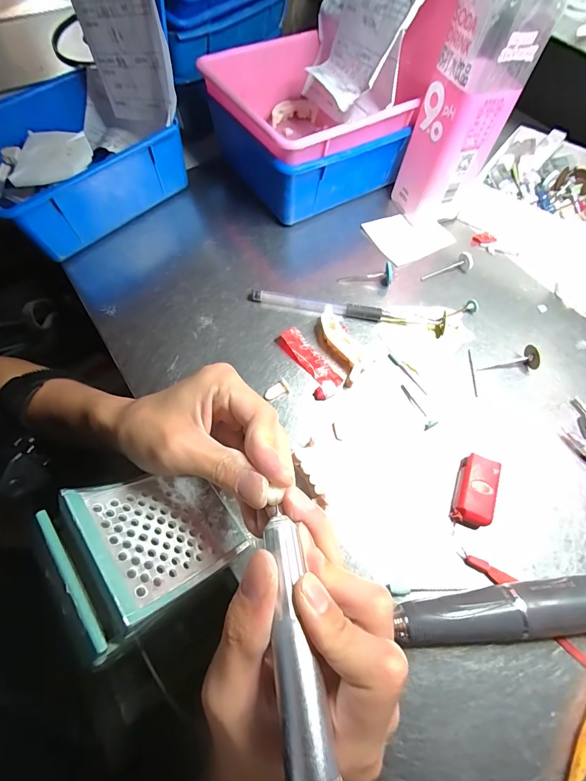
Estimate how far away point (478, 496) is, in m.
0.231
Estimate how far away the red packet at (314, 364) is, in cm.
28.6
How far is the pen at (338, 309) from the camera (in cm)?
30.8
